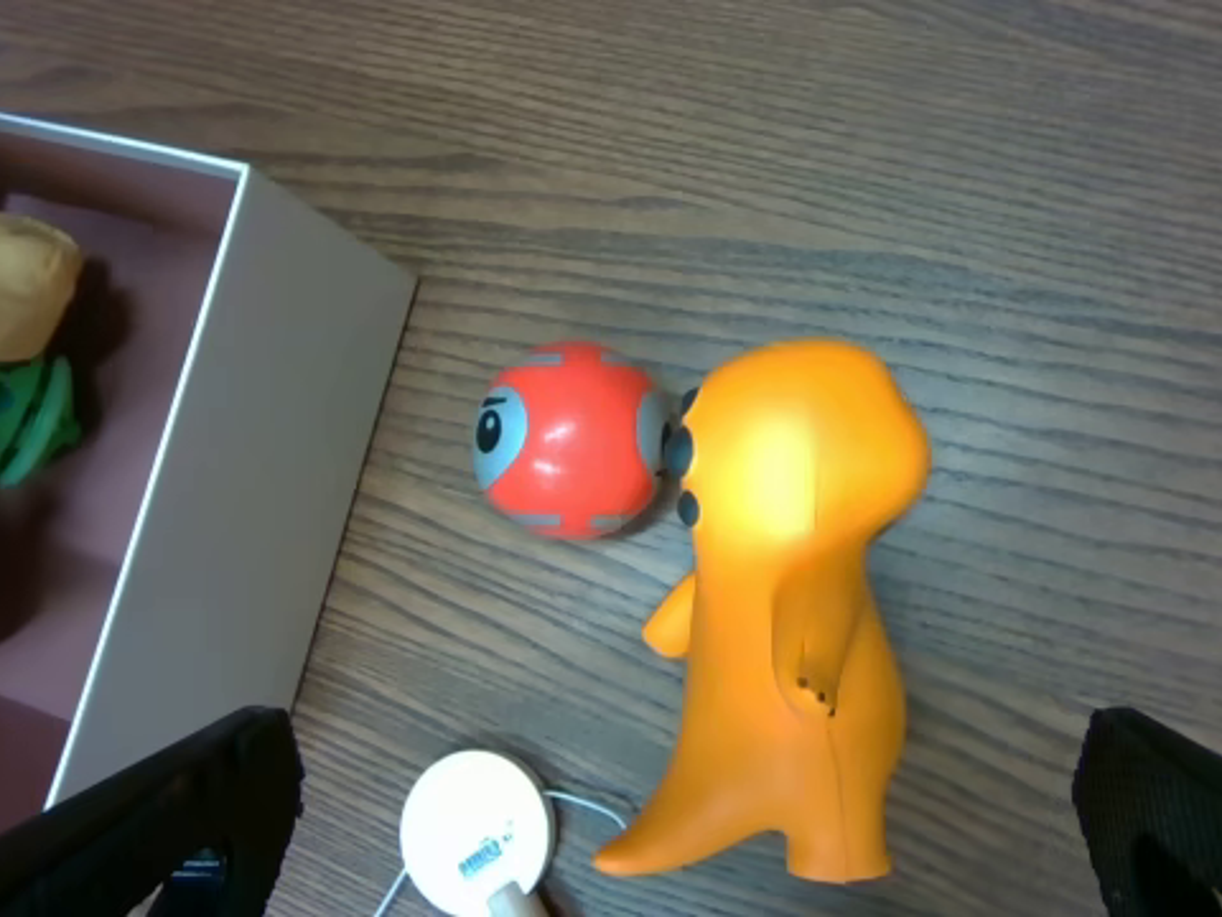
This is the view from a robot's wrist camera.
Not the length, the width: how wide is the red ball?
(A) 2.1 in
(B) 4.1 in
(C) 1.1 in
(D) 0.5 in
A

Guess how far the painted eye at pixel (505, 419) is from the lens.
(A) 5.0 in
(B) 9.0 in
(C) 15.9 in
B

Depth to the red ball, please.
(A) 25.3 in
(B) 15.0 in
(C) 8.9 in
C

